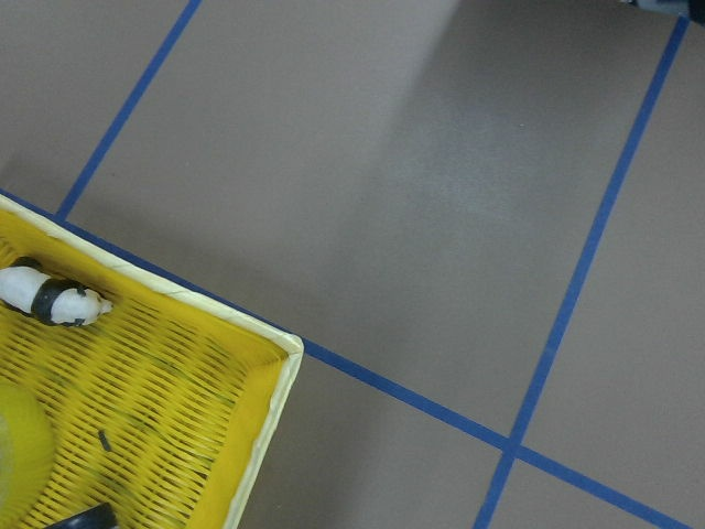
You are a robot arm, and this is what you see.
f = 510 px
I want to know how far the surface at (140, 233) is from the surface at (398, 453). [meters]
I'd say 0.274 meters.
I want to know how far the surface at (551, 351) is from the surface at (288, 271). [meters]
I'd say 0.213 meters.
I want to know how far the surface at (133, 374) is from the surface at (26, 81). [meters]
I'd say 0.296 meters.
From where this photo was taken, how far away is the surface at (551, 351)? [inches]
15.2 inches.
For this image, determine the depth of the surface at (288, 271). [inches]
The surface at (288, 271) sits about 16.2 inches away.
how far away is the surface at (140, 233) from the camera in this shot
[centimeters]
Close to 42.8 centimeters.
